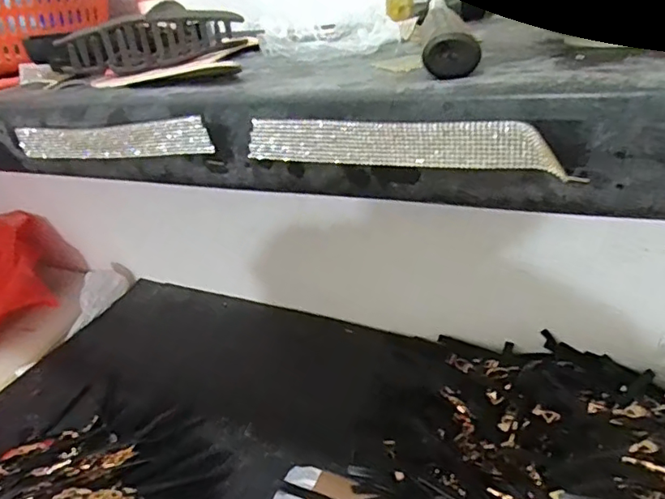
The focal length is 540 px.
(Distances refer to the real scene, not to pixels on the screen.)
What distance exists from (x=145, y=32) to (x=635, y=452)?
49.3 cm

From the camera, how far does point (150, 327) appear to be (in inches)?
30.74

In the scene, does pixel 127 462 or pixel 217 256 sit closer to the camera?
pixel 127 462

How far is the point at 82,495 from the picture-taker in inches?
18.84

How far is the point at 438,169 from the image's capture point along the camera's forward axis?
0.237m

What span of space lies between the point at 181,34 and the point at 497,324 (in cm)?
45.3

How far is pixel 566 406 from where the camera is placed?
1.659 ft

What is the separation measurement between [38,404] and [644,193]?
708 millimetres

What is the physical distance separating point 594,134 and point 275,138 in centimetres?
14.3

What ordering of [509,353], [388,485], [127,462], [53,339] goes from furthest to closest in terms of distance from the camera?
[53,339], [509,353], [127,462], [388,485]

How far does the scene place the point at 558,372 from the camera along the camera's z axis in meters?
0.609

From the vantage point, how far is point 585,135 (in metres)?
0.206

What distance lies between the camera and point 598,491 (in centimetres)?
40.6

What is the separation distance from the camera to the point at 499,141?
21.8 cm

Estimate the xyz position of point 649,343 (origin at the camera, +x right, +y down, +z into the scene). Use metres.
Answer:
(0.326, 0.096, 0.558)

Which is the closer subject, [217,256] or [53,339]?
[53,339]

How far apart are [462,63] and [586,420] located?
1.236 feet

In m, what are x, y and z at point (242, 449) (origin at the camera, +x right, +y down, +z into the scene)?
(-0.095, 0.211, 0.571)

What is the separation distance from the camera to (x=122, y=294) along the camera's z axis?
871mm

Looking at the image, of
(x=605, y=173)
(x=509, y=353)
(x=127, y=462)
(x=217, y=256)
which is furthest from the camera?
(x=217, y=256)

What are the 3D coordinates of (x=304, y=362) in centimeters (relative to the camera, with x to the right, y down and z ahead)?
(-4.2, 17.0, 81.9)

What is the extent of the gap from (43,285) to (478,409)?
64.6 centimetres

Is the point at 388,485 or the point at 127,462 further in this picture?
the point at 127,462
